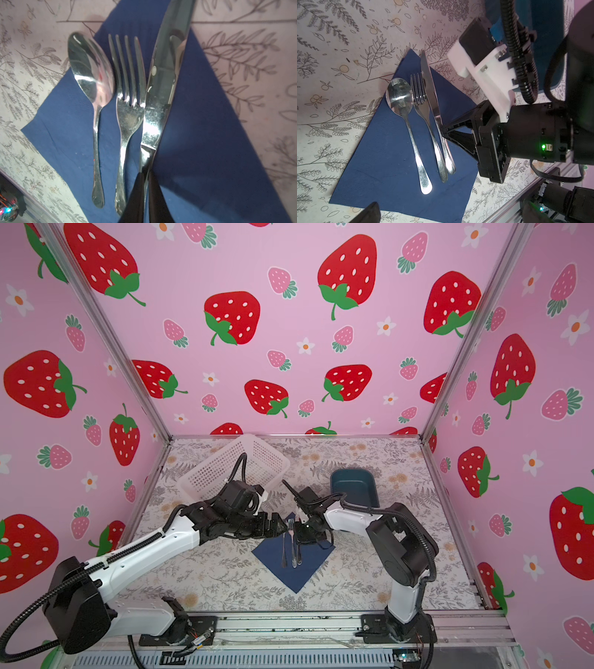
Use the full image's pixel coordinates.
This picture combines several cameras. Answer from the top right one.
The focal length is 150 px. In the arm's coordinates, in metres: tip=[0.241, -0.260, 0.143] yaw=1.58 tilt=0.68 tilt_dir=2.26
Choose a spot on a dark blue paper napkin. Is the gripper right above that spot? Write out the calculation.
Dark blue paper napkin: at (385, 158)
Spot straight below the gripper: (400, 160)
Gap right in the image ≈ -0.020 m
Gap up in the image ≈ 0.005 m
Image right, in the arm's axes = (cos(yaw), sin(yaw)) = (cos(1.58), sin(1.58)) = (-0.009, 1.000)
Image up, in the arm's axes = (-sin(yaw), cos(yaw)) = (-1.000, -0.009)
Move = gap right × image right + gap up × image up = -0.020 × (-0.009, 1.000) + 0.005 × (-1.000, -0.009) = (-0.005, -0.020) m
New position = tip + move = (0.241, -0.260) + (-0.005, -0.020) = (0.236, -0.280) m
Length of the move = √((-0.005)² + (-0.020)²) = 0.021 m
Lined up (within 0.02 m)? 0.021 ≥ 0.02, so no
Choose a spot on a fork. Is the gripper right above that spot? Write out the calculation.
Fork: at (424, 109)
Spot straight below the gripper: (400, 160)
Gap right in the image ≈ 0.035 m
Gap up in the image ≈ 0.068 m
Image right, in the arm's axes = (cos(yaw), sin(yaw)) = (cos(1.58), sin(1.58)) = (-0.009, 1.000)
Image up, in the arm's axes = (-sin(yaw), cos(yaw)) = (-1.000, -0.009)
Move = gap right × image right + gap up × image up = 0.035 × (-0.009, 1.000) + 0.068 × (-1.000, -0.009) = (-0.068, 0.034) m
New position = tip + move = (0.241, -0.260) + (-0.068, 0.034) = (0.173, -0.226) m
Length of the move = √((-0.068)² + 0.034²) = 0.076 m
Lined up (within 0.02 m)? 0.076 ≥ 0.02, so no
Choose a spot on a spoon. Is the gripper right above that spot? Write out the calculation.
Spoon: at (400, 97)
Spot straight below the gripper: (400, 160)
Gap right in the image ≈ -0.002 m
Gap up in the image ≈ 0.080 m
Image right, in the arm's axes = (cos(yaw), sin(yaw)) = (cos(1.58), sin(1.58)) = (-0.009, 1.000)
Image up, in the arm's axes = (-sin(yaw), cos(yaw)) = (-1.000, -0.009)
Move = gap right × image right + gap up × image up = -0.002 × (-0.009, 1.000) + 0.080 × (-1.000, -0.009) = (-0.080, -0.003) m
New position = tip + move = (0.241, -0.260) + (-0.080, -0.003) = (0.161, -0.263) m
Length of the move = √((-0.080)² + (-0.003)²) = 0.080 m
Lined up (within 0.02 m)? 0.080 ≥ 0.02, so no
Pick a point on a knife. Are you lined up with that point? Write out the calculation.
Knife: at (430, 86)
Spot straight below the gripper: (400, 160)
Gap right in the image ≈ 0.044 m
Gap up in the image ≈ 0.100 m
Image right, in the arm's axes = (cos(yaw), sin(yaw)) = (cos(1.58), sin(1.58)) = (-0.009, 1.000)
Image up, in the arm's axes = (-sin(yaw), cos(yaw)) = (-1.000, -0.009)
Move = gap right × image right + gap up × image up = 0.044 × (-0.009, 1.000) + 0.100 × (-1.000, -0.009) = (-0.100, 0.043) m
New position = tip + move = (0.241, -0.260) + (-0.100, 0.043) = (0.141, -0.217) m
Length of the move = √((-0.100)² + 0.043²) = 0.109 m
Lined up (within 0.02 m)? 0.109 ≥ 0.02, so no
